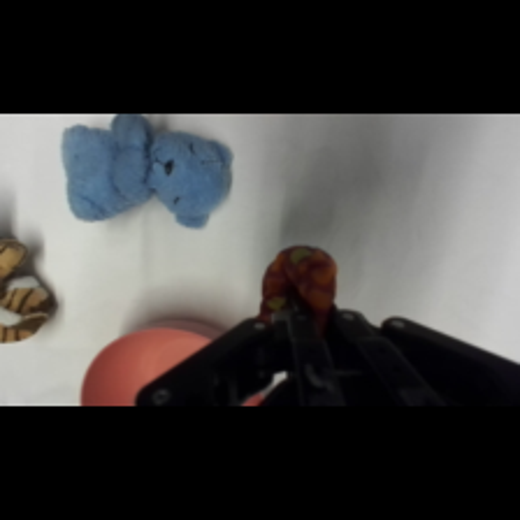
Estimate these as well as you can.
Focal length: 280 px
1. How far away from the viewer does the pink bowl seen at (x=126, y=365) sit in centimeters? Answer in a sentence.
The distance from the camera to the pink bowl seen at (x=126, y=365) comes out to 28.5 centimeters.
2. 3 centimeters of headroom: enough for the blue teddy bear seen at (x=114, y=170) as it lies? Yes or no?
No.
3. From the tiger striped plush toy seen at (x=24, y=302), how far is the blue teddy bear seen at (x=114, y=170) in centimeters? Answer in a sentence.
The distance from the tiger striped plush toy seen at (x=24, y=302) to the blue teddy bear seen at (x=114, y=170) is 17.4 centimeters.
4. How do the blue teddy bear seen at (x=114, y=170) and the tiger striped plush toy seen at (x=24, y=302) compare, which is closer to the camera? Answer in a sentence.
Looking at the blue teddy bear seen at (x=114, y=170) and the tiger striped plush toy seen at (x=24, y=302), the camera sits closer to the blue teddy bear.
